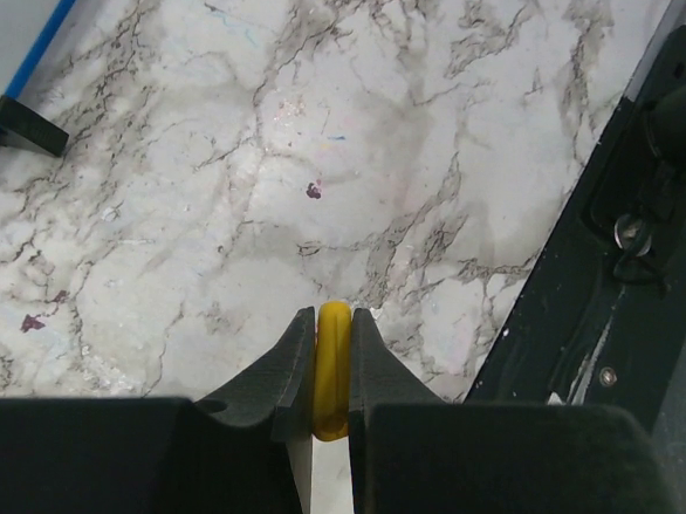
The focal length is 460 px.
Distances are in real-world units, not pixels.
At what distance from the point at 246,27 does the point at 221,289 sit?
15.3 centimetres

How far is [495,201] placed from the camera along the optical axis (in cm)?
28.9

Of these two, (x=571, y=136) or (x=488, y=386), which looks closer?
(x=488, y=386)

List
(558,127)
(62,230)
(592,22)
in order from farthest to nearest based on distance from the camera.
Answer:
1. (592,22)
2. (558,127)
3. (62,230)

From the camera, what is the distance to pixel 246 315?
24.0 cm

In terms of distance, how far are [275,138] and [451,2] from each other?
160 mm

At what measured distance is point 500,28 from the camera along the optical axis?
1.032 feet

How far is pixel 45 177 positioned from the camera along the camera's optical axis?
229 millimetres

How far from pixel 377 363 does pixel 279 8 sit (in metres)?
0.251

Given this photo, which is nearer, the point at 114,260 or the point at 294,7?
the point at 114,260

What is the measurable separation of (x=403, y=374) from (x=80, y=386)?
0.614 feet

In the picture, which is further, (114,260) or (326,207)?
(326,207)

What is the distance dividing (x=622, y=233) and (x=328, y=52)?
22.5 centimetres

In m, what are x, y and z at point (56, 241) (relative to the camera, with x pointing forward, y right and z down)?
(0.225, -0.139, -0.007)

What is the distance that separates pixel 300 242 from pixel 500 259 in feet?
0.411

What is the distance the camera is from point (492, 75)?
0.306 m

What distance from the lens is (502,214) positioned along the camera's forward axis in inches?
11.37

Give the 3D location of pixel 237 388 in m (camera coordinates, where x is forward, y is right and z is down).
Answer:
(0.086, -0.020, 0.024)

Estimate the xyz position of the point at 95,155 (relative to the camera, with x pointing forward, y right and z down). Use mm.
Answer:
(236, -126, -52)

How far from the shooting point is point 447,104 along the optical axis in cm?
29.3

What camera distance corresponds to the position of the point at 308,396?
8.2 centimetres

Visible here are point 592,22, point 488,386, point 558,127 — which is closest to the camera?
point 488,386

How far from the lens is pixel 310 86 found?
10.71 inches
